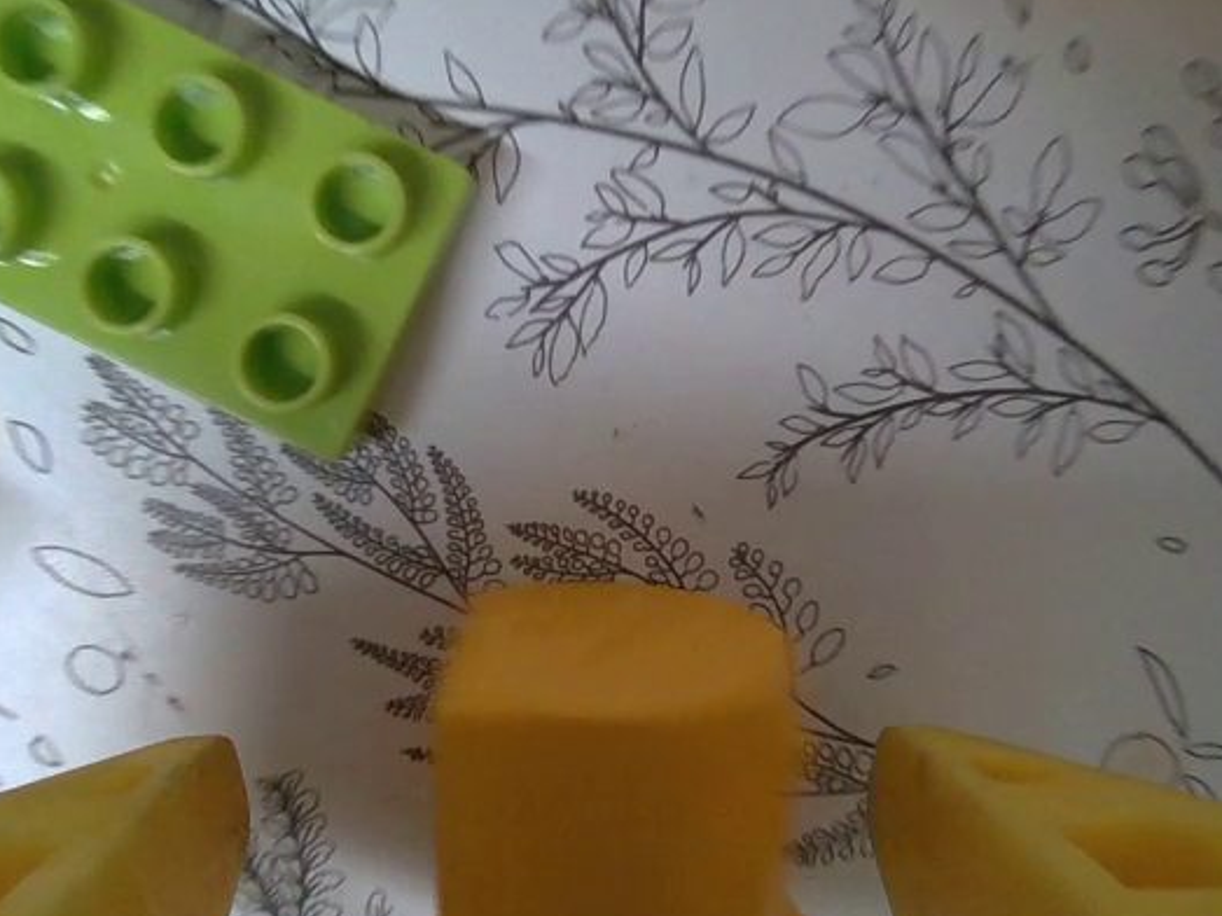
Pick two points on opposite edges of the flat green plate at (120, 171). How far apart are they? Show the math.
True span ~ 3.0 cm
Edges: (24, 311), (167, 22)
Span in pixels = sqrt((167 - 24)**2 + (311 - 22)**2) = 322 px
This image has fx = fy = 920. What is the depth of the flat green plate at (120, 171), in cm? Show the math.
Depth = focal length * true span / span in pixels = 920 * 3.0 / 322 = 8.6 cm
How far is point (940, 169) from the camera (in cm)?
9.4
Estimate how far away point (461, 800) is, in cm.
7.0
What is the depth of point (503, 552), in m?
0.100
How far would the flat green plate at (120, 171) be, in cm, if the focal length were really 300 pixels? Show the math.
Depth = focal length * true span / span in pixels = 300 * 3.0 / 322 = 2.8 cm
